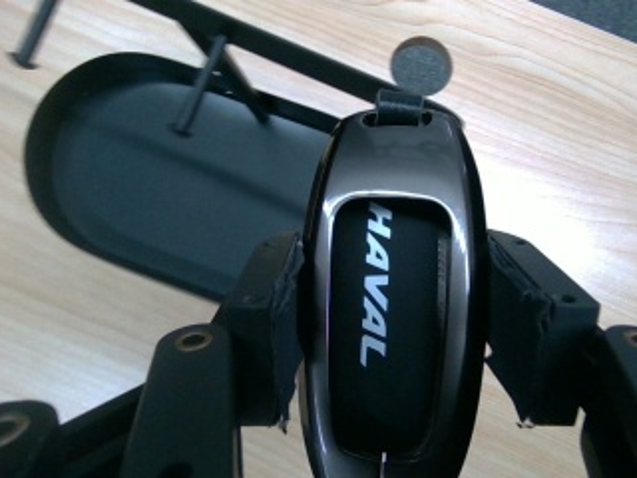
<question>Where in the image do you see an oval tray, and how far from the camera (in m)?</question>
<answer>column 132, row 190, 0.349 metres</answer>
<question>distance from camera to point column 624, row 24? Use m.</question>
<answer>Point column 624, row 24 sits 0.956 metres from the camera.</answer>
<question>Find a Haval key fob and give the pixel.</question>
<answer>column 389, row 299</answer>
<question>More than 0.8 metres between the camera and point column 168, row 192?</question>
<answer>no</answer>
